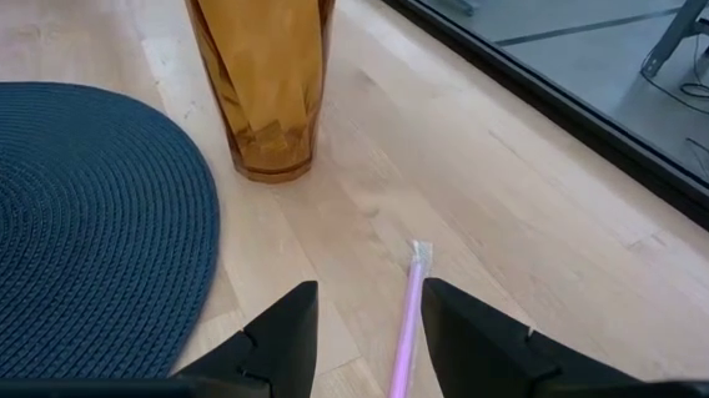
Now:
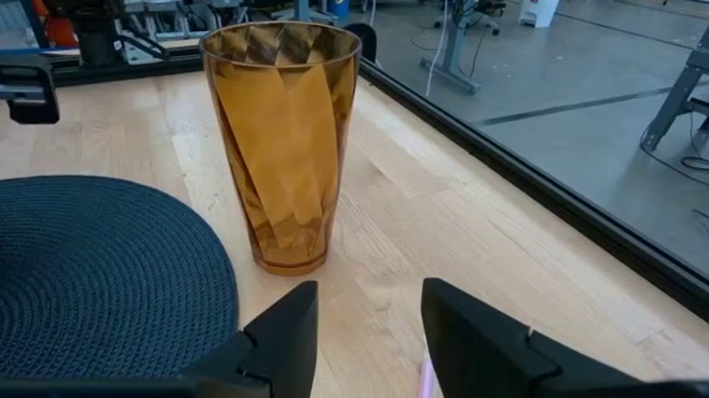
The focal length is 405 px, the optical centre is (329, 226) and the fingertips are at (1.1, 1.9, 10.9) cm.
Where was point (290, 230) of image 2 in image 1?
[272, 136]
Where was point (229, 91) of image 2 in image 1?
out of view
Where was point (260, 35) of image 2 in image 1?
out of view
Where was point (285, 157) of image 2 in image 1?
[266, 60]
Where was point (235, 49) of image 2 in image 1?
out of view
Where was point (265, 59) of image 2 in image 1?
out of view
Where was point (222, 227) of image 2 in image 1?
[200, 135]
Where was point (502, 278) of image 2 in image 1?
[496, 185]
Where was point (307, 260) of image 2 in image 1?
[291, 165]
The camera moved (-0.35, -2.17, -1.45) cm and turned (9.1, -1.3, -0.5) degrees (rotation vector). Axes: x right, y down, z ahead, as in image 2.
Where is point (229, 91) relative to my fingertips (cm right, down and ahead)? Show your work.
In image 1: out of view, so can't triangulate
Depth ≈ 20.6 cm
Right of the camera = (x − centre x) × depth / focal length = (229 − 329) × 20.6 / 405 = -5.1 cm
Down from the camera = (y − centre y) × depth / focal length = (91 − 226) × 20.6 / 405 = -6.9 cm
From the fingertips = (right, down, depth) − fingertips = (-5.1, -6.9, 20.6) − (1.1, 1.9, 10.9) = (-6.2, -8.8, 9.7) cm
Between the fingers? no
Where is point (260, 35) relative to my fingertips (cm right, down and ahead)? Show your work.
In image 1: out of view, so can't triangulate
Depth ≈ 24.9 cm
Right of the camera = (x − centre x) × depth / focal length = (260 − 329) × 24.9 / 405 = -4.2 cm
Down from the camera = (y − centre y) × depth / focal length = (35 − 226) × 24.9 / 405 = -11.7 cm
From the fingertips = (right, down, depth) − fingertips = (-4.2, -11.7, 24.9) − (1.1, 1.9, 10.9) = (-5.3, -13.6, 14.0) cm
Between the fingers? no
